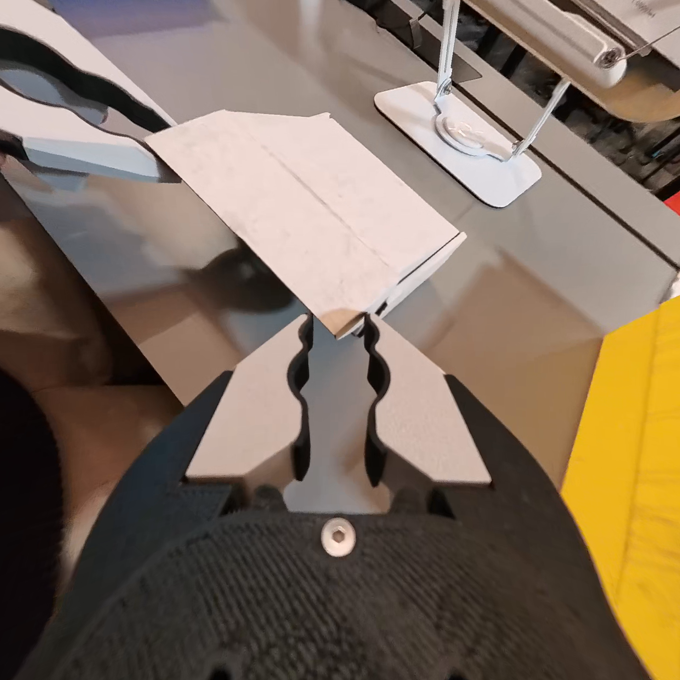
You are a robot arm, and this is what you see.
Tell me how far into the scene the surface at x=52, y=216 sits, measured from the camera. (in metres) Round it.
0.20 m
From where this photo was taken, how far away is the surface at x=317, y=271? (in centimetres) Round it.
15 cm
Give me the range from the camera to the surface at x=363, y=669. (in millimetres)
37 mm
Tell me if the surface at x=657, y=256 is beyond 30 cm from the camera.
yes
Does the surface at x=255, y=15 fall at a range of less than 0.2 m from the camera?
no
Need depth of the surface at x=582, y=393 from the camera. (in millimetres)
257 mm
